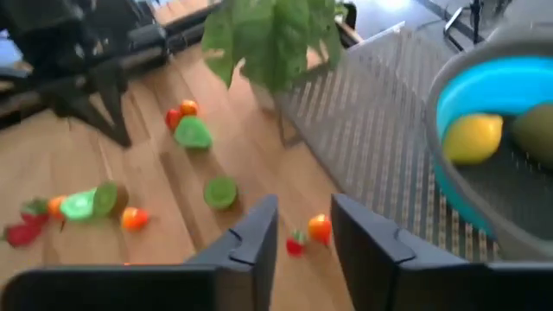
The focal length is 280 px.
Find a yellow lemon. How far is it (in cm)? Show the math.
Position in the image: (471, 137)
Opposite edges: (473, 114), (473, 163)
Span in pixels = 163 − 114 = 49 px
Real span ≈ 4.7 cm
Distance from the camera = focal length × real span / span in pixels = 280 × 4.7 / 49 = 26.9 cm
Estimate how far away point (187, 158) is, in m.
0.469
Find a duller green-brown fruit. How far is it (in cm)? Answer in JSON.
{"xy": [534, 134], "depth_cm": 25.1}
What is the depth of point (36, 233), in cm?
42.2
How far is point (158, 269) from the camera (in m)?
0.034
